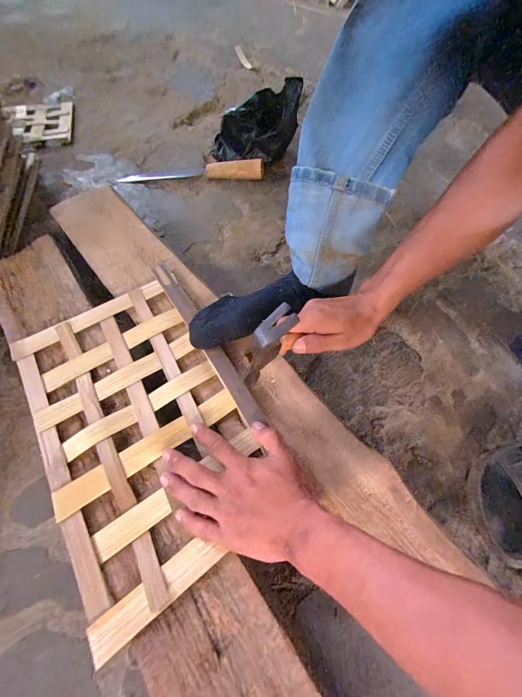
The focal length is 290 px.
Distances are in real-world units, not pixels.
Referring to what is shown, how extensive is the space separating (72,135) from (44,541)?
2.892ft

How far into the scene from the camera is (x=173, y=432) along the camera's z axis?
14.57 inches

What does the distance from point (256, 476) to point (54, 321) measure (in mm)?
360

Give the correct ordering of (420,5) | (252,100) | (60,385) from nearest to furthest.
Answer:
(420,5) → (60,385) → (252,100)

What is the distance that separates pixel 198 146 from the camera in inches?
28.28

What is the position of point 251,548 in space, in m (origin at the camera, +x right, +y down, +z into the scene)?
(-0.006, 0.182, 0.298)

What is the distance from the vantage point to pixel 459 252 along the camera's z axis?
29.3 centimetres

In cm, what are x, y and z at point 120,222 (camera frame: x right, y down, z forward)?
(-24.0, -22.2, 50.7)

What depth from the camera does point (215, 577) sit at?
319 millimetres

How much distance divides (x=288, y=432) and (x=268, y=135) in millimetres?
646

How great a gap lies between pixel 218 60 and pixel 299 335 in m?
1.206

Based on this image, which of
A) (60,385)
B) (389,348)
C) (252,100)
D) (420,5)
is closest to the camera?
(420,5)

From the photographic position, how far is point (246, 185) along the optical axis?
63.9 cm

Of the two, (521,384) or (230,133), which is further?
(230,133)

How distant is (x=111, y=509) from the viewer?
34.3 centimetres

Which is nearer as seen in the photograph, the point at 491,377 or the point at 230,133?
the point at 491,377

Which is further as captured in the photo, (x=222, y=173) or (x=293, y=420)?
(x=222, y=173)

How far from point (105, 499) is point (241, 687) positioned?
0.206m

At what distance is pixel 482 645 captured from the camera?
0.175 meters

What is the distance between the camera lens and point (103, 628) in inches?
11.86

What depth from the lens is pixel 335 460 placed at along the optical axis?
35.4 centimetres

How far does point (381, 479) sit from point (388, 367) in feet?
0.578

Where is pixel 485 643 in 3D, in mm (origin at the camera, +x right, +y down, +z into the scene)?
(127, 163, 175)
